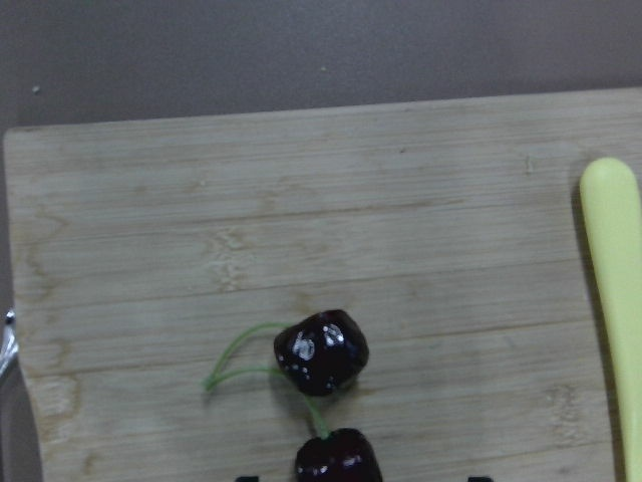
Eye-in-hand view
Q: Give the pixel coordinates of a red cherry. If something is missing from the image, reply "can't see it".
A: [321, 351]
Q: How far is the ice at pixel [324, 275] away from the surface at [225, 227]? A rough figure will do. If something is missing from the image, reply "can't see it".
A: can't see it
